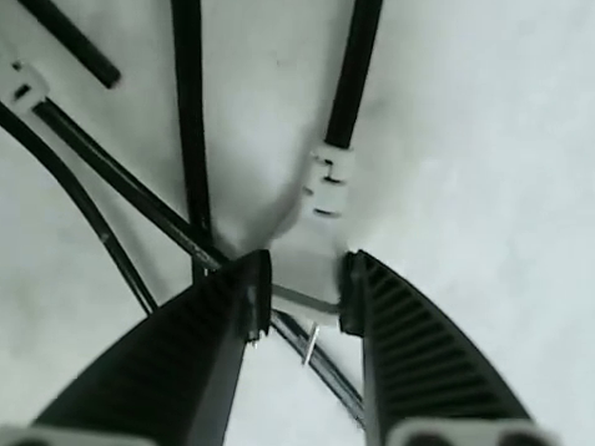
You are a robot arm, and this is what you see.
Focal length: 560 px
- camera range to the white plug near (317, 226) (millimeters): 117
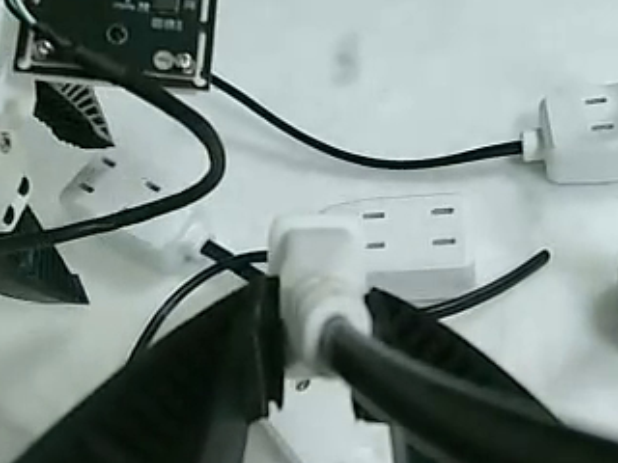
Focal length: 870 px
- camera range to the white plastic outlet block near (404, 240) (millimeters): 281
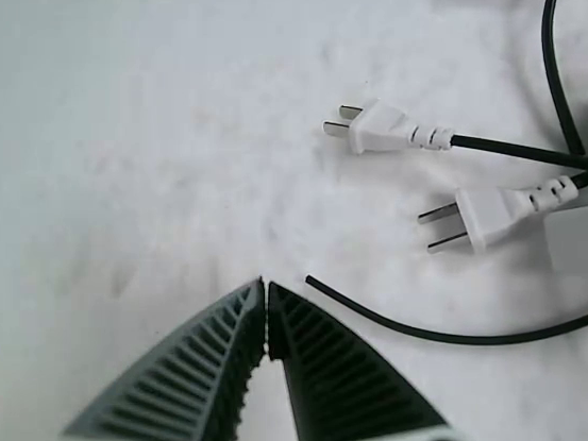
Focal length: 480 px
- camera range to pixel (352, 34) (millimeters): 195
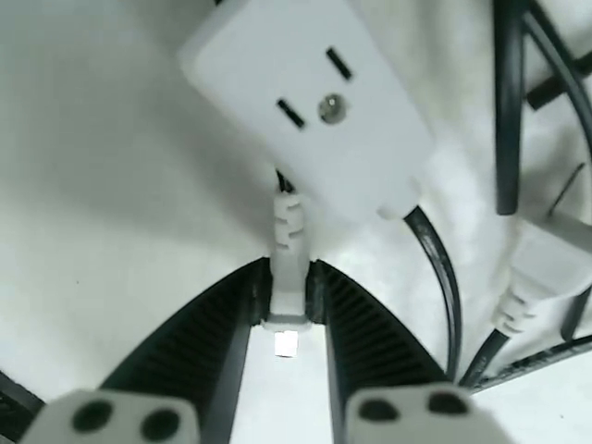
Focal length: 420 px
- camera range to the white plug near (286, 217) (millimeters): 109
